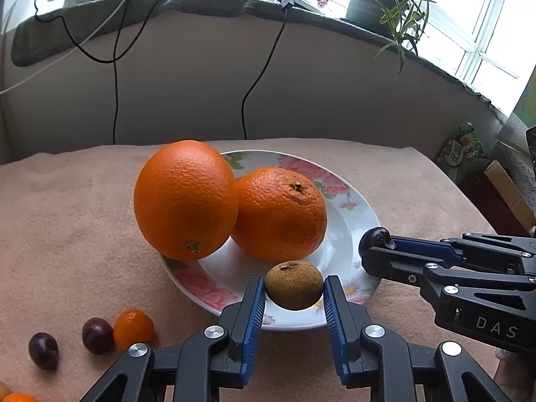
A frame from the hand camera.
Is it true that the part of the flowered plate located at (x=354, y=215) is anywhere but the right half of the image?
no
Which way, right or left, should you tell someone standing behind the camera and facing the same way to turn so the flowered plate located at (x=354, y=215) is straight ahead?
right
